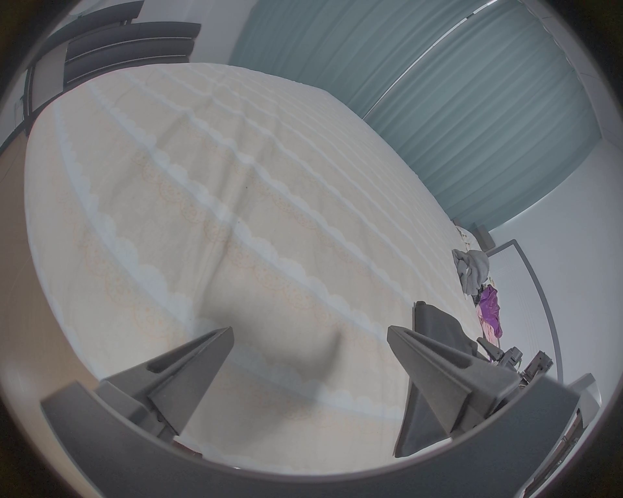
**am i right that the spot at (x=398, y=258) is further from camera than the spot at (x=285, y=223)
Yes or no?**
yes

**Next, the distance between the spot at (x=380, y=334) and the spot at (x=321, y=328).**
8.0 cm

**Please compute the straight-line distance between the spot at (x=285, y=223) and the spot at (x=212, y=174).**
8.6 cm

